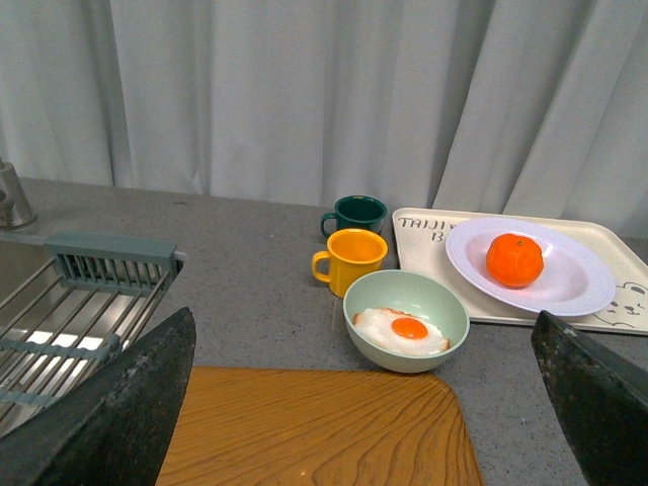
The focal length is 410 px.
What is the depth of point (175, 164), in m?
0.721
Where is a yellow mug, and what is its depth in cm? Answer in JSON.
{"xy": [356, 252], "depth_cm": 53.1}
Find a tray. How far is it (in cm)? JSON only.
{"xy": [253, 425], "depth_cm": 35.6}
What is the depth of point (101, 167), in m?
0.745
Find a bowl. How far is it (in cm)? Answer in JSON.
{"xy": [417, 294], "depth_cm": 47.9}
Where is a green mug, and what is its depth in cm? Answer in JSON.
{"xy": [356, 212], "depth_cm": 61.5}
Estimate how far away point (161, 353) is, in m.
0.080
